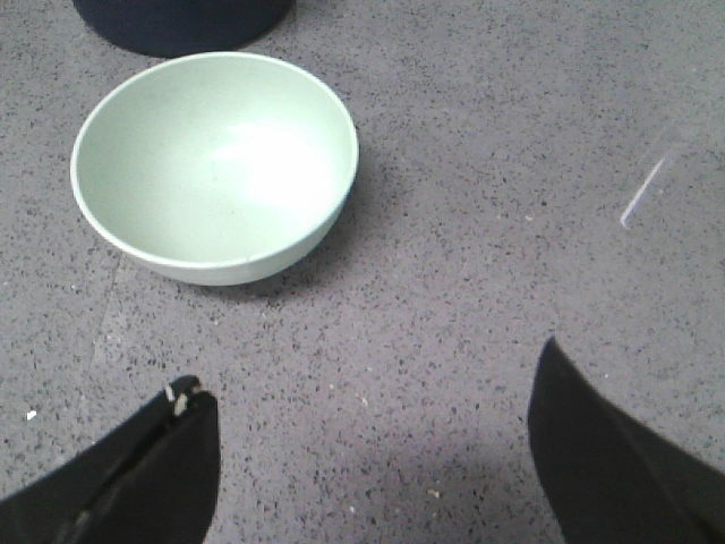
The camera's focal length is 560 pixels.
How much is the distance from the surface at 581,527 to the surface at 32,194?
I'd say 32.5 cm.
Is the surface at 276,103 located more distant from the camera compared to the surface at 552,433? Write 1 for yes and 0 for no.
1
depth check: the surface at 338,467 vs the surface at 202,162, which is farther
The surface at 202,162 is further away.
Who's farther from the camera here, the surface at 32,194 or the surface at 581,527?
I'd go with the surface at 32,194.
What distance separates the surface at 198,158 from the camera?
I'd estimate 32.4 cm.
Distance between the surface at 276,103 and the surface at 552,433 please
approx 25.9 cm
